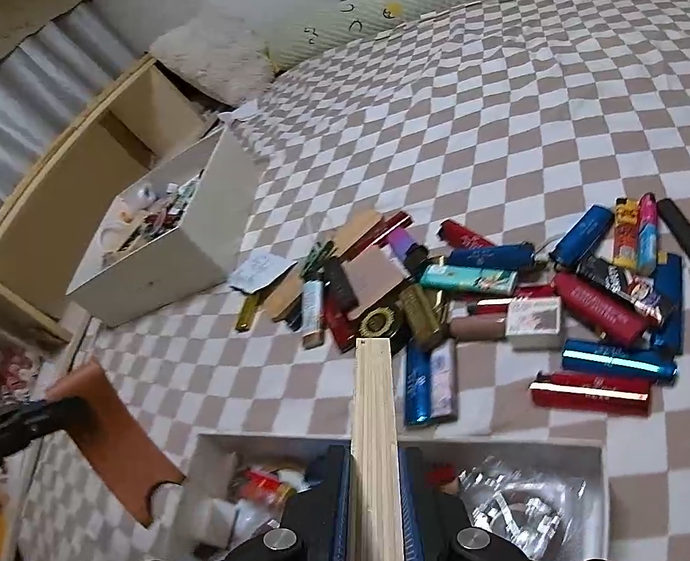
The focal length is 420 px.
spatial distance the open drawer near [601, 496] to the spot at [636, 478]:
0.06 meters
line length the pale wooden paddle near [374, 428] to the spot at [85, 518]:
0.52 meters
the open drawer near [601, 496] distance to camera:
0.15 meters
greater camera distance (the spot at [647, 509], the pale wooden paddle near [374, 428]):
the spot at [647, 509]
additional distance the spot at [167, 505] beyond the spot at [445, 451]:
0.15 meters
